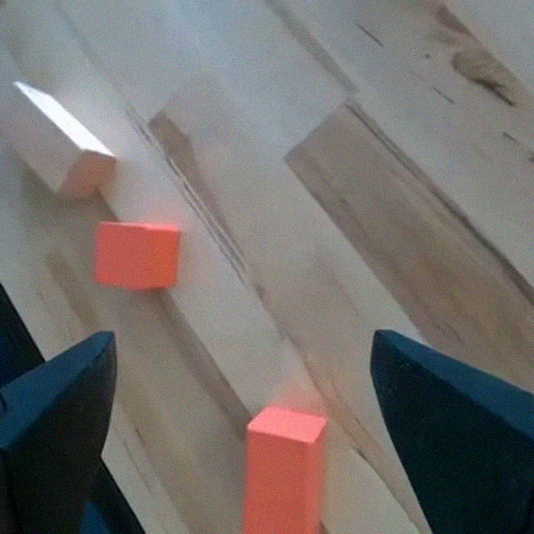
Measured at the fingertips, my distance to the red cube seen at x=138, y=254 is 12.7 cm.
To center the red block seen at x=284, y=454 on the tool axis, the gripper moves 2.3 cm to the right and 8.5 cm down.
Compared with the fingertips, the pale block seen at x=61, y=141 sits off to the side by 8.2 cm to the left.
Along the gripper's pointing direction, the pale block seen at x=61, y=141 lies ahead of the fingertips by 15.3 cm.
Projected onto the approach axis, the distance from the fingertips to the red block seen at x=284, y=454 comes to 6.2 cm.
